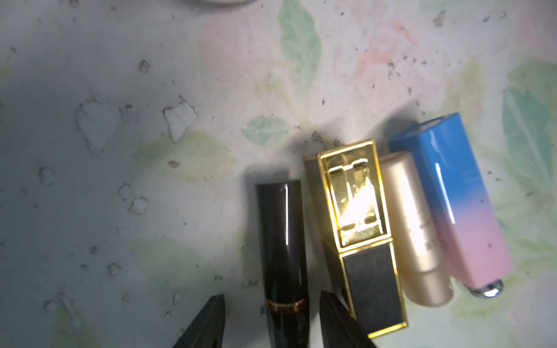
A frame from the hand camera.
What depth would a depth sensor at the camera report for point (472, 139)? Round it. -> I'd estimate 0.10 metres.
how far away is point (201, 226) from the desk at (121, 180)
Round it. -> Best guess: 0.04 metres.
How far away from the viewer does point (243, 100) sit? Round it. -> It's 0.09 metres away.
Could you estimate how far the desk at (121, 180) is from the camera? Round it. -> Its depth is about 0.09 metres.
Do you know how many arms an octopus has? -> An octopus has eight arms.
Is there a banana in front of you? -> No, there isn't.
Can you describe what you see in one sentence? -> I see my dark gripper fingers by a slim black tube, next to a black-and-gold case, a gold-beige tube and a blue-and-pink tube, all lying on a worn surface with a faded leaf pattern.
